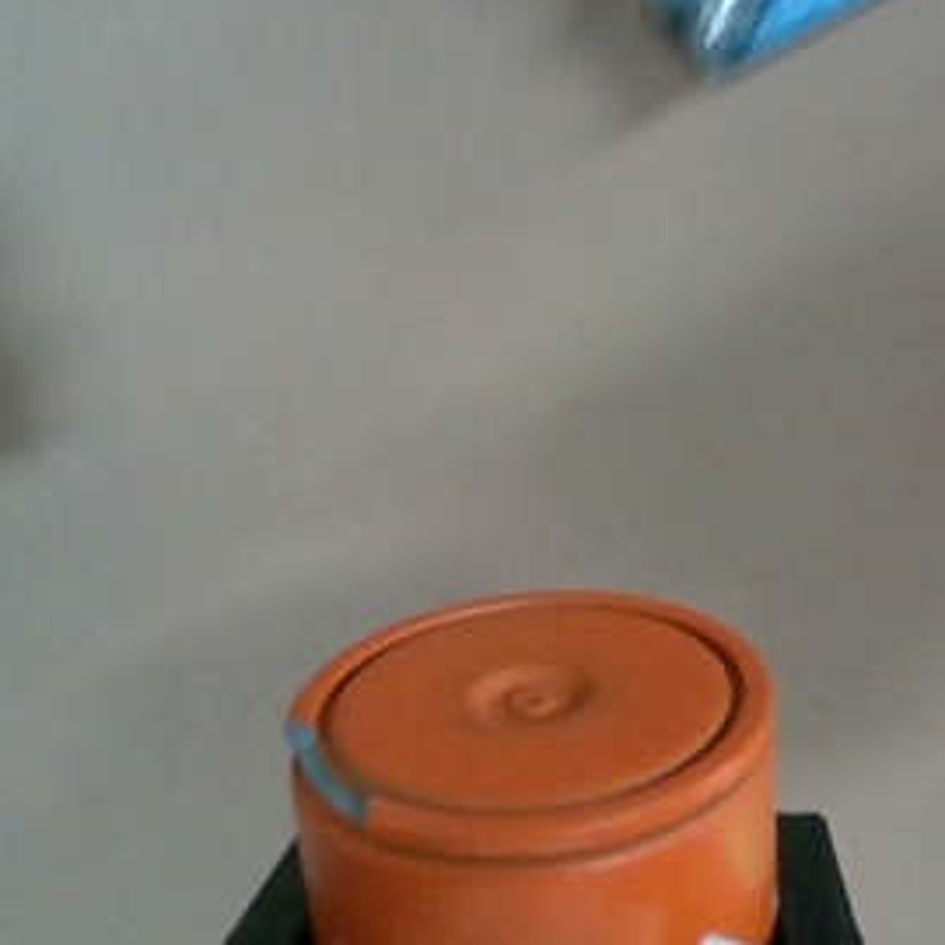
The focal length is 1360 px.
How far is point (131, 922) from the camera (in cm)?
22.2
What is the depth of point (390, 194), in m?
0.20
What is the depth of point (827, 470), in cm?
22.5
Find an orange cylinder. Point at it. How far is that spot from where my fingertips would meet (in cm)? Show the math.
Where the fingertips would meet: pixel (566, 884), depth ≈ 16.4 cm
Orange cylinder: pixel (526, 775), depth ≈ 11.3 cm
Forward = object depth − fingertip depth = 11.3 − 16.4 = -5.1 cm
Right of the fingertips ≈ 0.0 cm
Down from the fingertips ≈ -2.9 cm
Total distance = √(forward² + right² + down²) = √((-5.1)² + 0.0² + (-2.9)²) = 5.9 cm
